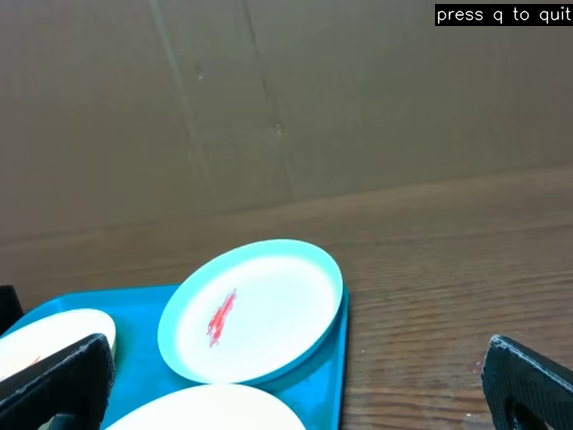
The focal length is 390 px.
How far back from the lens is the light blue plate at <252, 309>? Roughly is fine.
around 40 cm
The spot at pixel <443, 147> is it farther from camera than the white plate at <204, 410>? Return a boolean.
true
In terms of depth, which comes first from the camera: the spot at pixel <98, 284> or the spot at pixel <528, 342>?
the spot at pixel <528, 342>
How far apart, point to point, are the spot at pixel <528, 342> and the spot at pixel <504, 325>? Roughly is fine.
around 2 cm
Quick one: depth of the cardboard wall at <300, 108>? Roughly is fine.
around 59 cm
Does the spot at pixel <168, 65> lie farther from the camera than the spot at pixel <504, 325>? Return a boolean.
true
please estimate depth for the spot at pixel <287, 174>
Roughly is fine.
around 65 cm
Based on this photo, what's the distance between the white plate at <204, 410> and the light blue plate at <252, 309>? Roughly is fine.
around 12 cm
